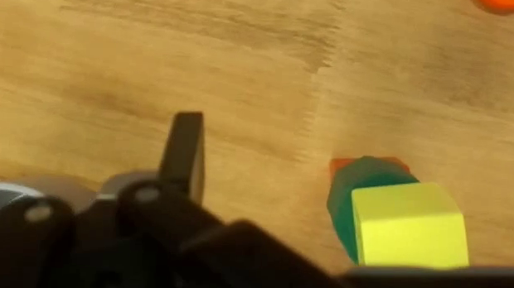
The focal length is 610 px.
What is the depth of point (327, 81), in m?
0.30
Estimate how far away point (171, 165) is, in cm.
12.8
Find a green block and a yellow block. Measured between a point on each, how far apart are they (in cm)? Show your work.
Green block: pixel (368, 171), depth ≈ 23.9 cm
Yellow block: pixel (409, 217), depth ≈ 20.1 cm
Offset across the image ≈ 1.0 cm
Depth offset = 23.9 − 20.1 = 3.8 cm
Distance = √(offset across the image² + depth offset²) = √(1.0² + 3.8²) = 3.9 cm
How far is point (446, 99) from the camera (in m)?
0.29
